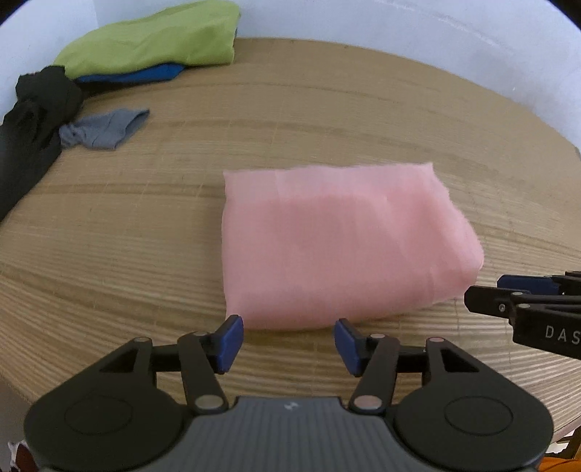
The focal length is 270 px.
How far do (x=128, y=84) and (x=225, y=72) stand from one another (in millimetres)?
233

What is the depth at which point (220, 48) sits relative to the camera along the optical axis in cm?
44.0

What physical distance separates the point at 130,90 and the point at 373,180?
0.523 metres

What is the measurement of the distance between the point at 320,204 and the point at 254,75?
0.368m

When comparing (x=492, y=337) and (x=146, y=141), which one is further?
(x=146, y=141)

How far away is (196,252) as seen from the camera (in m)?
0.236

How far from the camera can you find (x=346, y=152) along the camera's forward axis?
12.23 inches

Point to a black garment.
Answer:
(35, 116)

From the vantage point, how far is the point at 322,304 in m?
0.182

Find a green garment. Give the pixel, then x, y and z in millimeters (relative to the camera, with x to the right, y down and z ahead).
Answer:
(153, 40), at (-276, -437, 386)

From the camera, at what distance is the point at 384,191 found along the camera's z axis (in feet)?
0.725

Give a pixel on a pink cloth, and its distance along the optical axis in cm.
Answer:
[337, 246], 19.6 cm

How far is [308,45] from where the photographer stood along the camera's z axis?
54.7 centimetres

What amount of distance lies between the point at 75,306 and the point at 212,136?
0.259 meters

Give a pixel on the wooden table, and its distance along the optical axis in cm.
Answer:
(127, 235), 24.4 cm

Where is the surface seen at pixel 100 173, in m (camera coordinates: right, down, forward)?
(-0.245, -0.102, 0.287)

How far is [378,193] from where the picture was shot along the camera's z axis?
0.720 ft

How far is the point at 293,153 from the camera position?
0.998 feet

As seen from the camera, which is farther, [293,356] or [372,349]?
[293,356]

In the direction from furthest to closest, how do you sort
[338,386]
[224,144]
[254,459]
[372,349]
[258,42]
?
[258,42] > [224,144] > [338,386] > [372,349] > [254,459]

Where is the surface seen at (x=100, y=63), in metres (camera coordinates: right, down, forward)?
(-0.392, -0.396, 0.366)
